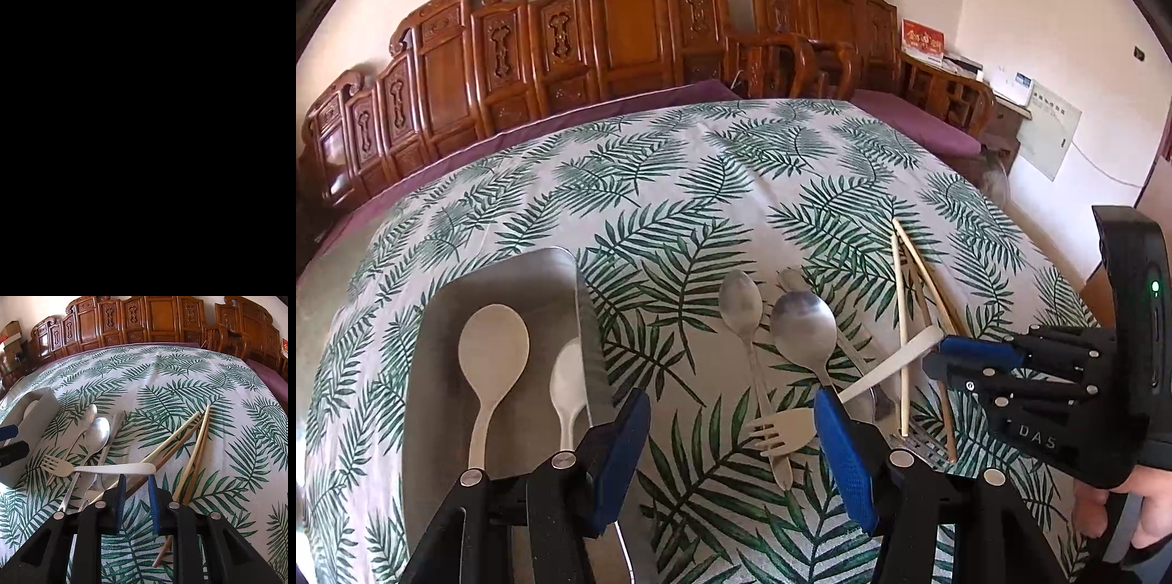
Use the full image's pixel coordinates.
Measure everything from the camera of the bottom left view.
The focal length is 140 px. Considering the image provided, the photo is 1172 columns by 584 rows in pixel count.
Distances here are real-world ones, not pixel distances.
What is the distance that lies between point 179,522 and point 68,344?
5.492ft

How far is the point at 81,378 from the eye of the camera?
1.091 feet

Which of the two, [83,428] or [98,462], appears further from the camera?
[83,428]

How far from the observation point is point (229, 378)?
27.7 centimetres

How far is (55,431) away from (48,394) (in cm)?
7.5

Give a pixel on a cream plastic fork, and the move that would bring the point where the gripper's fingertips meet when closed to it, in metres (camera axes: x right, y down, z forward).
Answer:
[98,468], offset (-0.046, -0.009, 0.019)

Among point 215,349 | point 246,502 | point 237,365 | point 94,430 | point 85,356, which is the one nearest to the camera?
point 246,502

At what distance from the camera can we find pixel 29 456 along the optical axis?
172 millimetres

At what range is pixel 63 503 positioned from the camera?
128 mm

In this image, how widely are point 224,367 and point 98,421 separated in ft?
1.262

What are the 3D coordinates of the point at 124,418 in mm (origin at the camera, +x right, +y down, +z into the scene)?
(-30, -32, 205)

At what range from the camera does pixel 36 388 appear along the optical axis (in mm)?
378

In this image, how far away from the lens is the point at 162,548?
3.82 inches

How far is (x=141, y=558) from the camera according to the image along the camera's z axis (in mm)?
92

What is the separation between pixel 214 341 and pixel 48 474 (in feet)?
2.979

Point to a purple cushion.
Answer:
(275, 384)

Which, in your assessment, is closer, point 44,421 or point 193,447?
point 193,447

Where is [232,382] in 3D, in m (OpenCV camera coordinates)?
(0.220, -0.144, 0.265)

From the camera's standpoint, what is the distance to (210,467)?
144mm
